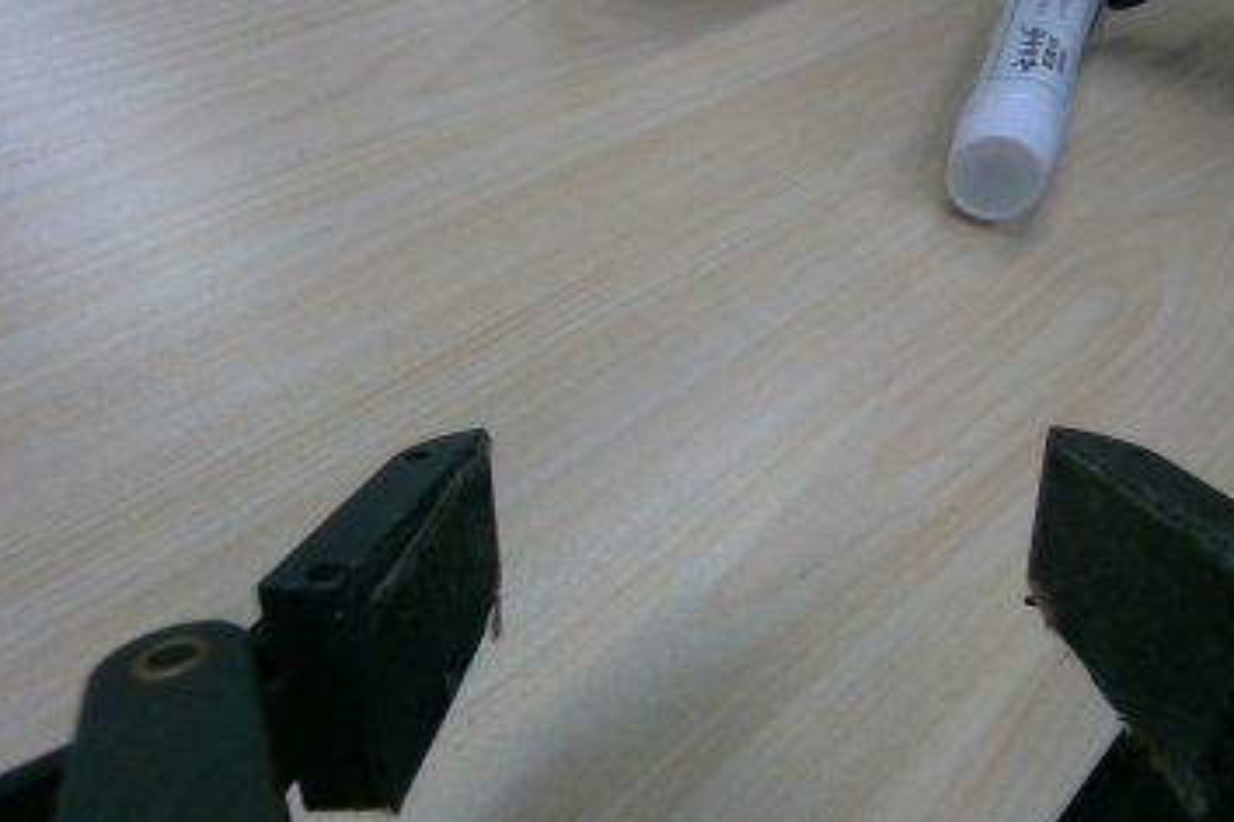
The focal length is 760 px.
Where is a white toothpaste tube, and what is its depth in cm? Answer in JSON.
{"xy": [1012, 116], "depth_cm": 21.4}
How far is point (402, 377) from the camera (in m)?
0.166
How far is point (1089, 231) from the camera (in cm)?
22.6
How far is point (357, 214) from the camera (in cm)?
19.4
